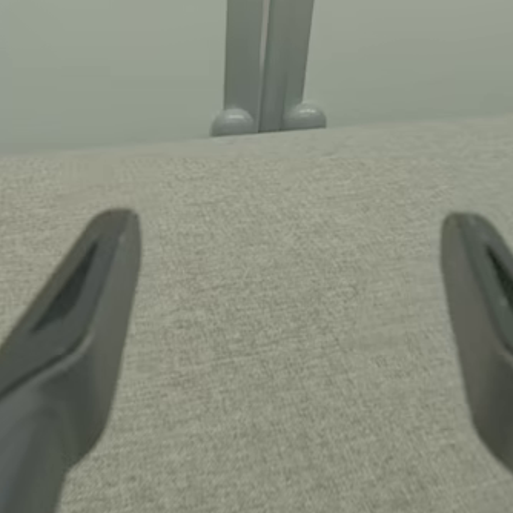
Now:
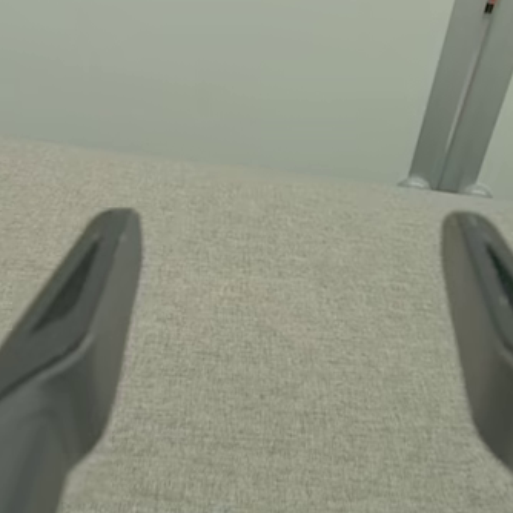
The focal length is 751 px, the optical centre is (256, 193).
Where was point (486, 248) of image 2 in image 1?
on the gripper
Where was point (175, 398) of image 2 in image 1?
out of view
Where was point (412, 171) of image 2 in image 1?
[228, 102]
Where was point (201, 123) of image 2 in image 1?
out of view
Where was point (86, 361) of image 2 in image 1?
on the gripper
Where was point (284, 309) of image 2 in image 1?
hidden
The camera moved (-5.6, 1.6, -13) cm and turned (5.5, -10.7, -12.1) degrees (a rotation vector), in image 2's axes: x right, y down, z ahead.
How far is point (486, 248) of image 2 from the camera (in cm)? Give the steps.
Match in image 1: it moves with the camera, so can't triangulate
Depth ≈ 9.5 cm
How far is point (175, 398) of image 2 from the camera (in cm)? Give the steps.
Match in image 1: out of view, so can't triangulate
Depth ≈ 27.7 cm
